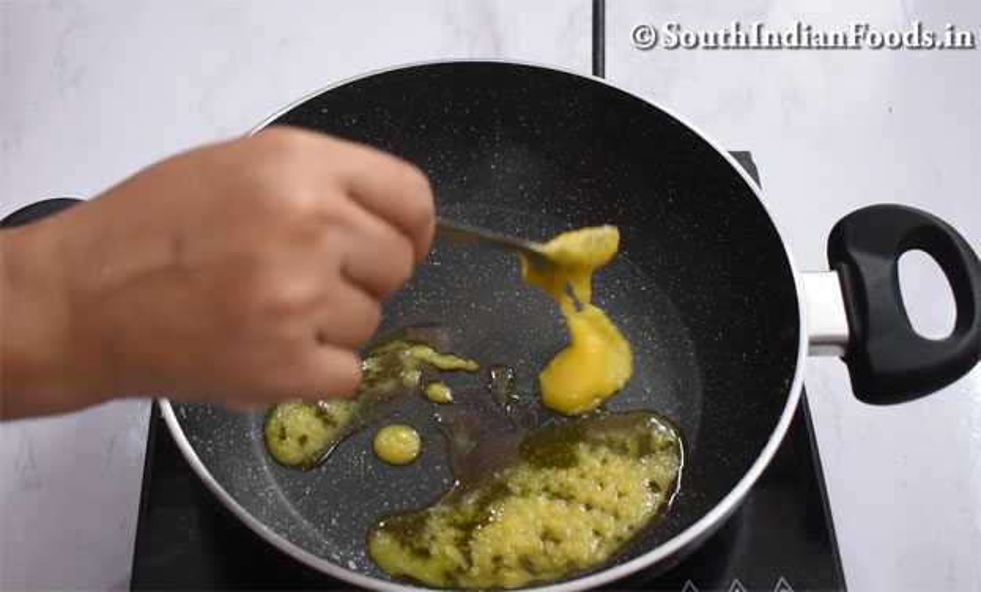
teleop here, will the nonstick pan interior fit between the pads at 43 cm open?

Yep

